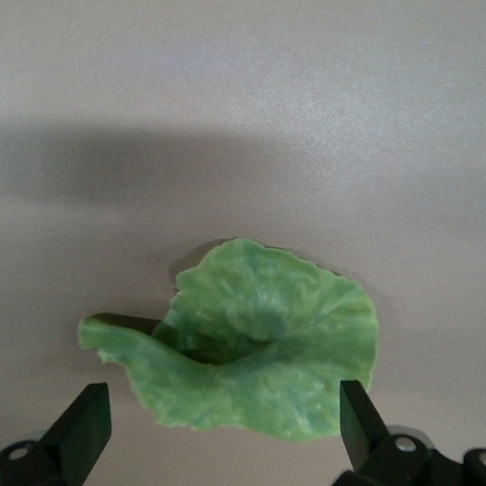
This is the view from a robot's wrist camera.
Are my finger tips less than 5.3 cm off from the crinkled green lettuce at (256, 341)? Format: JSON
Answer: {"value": true}
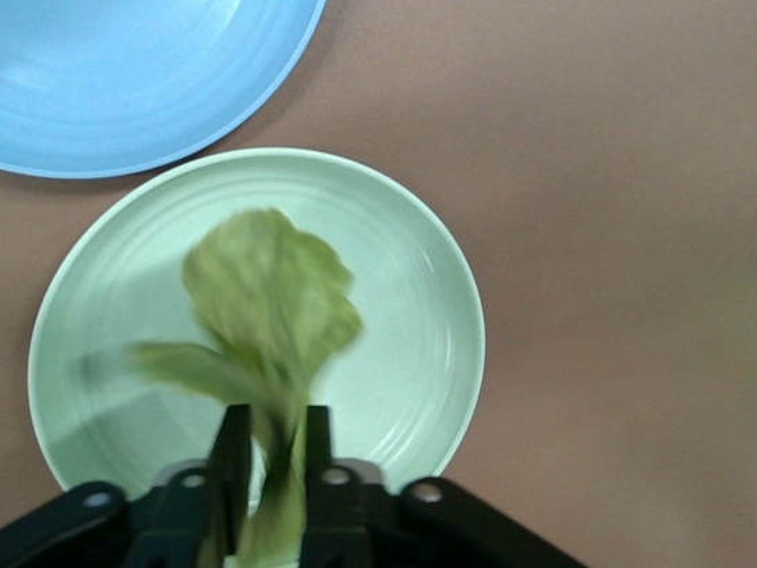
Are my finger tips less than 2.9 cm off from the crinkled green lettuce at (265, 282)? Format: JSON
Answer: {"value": false}
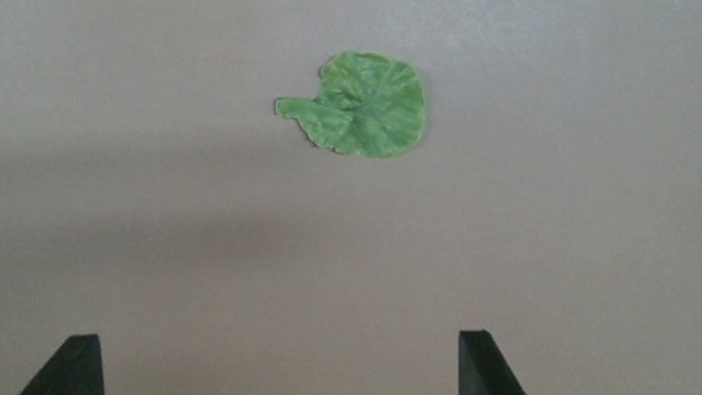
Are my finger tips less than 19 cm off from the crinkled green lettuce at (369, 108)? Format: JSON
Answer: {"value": false}
